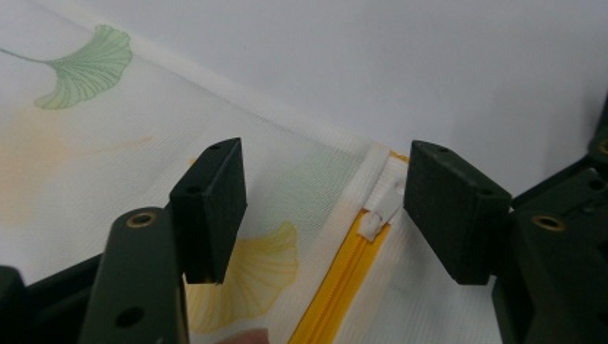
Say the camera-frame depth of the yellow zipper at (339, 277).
10 centimetres
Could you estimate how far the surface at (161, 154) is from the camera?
12 centimetres
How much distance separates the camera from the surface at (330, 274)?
10 centimetres
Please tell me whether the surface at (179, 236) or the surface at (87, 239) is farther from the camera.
the surface at (87, 239)
